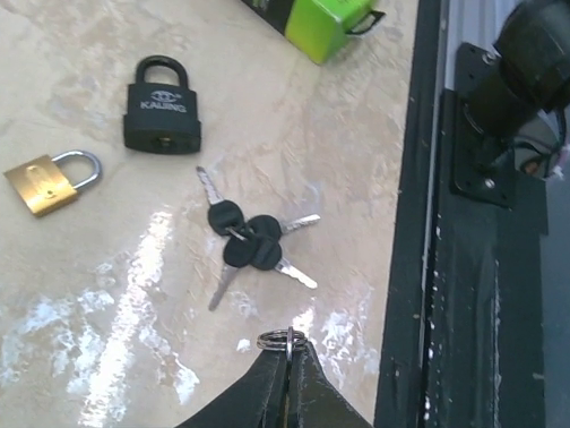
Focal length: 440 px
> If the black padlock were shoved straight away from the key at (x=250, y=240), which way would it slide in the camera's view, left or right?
Left.
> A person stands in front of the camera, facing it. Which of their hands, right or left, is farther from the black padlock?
Left.
